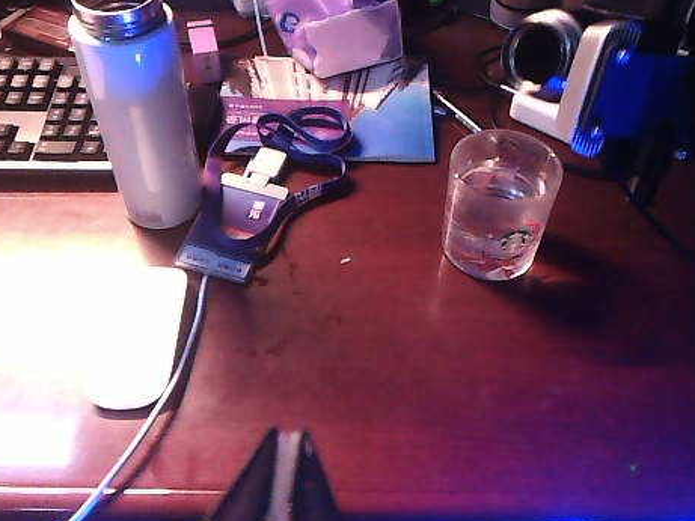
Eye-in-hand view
(1) How far must you still advance to be level with the white mouse at 137,309?
a) 57 centimetres b) 10 centimetres c) 18 centimetres d) 32 centimetres
Solution: d)
(2) Would the gripper have to move left or right to meet the white mouse at 137,309?
a) right b) left
Solution: b)
